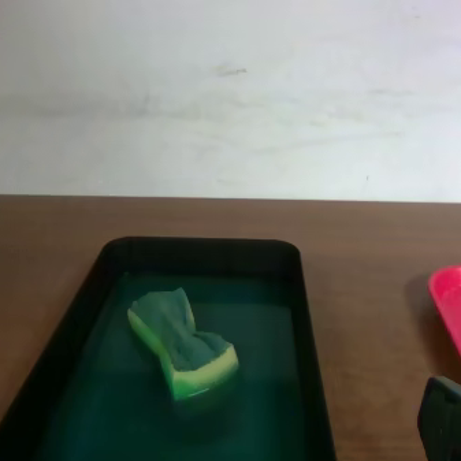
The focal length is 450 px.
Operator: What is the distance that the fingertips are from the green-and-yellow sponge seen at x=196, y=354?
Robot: About 231 mm.
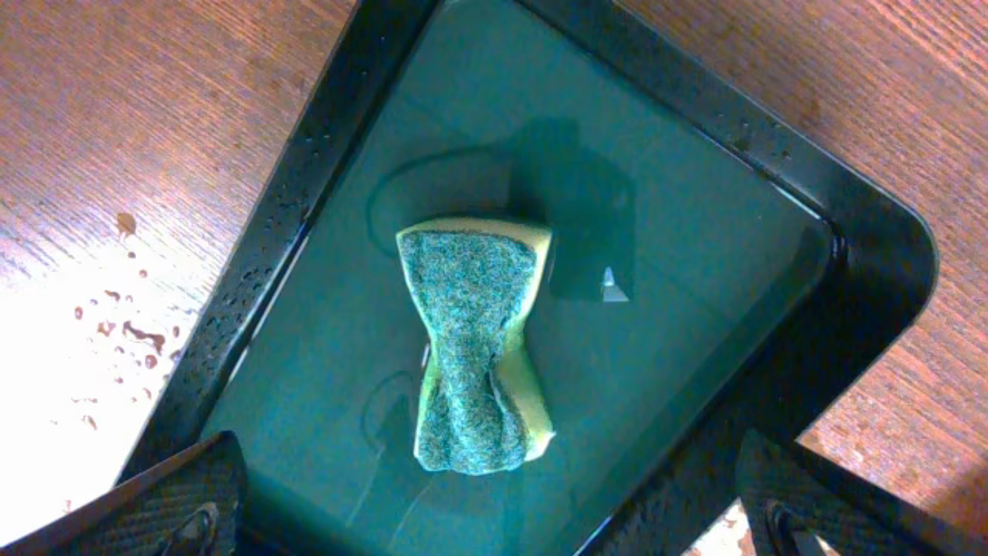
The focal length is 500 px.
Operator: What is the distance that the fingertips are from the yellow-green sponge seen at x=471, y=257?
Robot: About 86 mm.
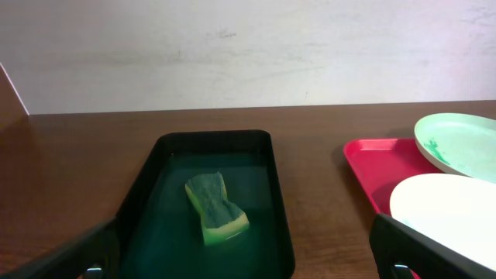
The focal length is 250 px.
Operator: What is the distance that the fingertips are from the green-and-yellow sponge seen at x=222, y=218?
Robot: About 212 mm.
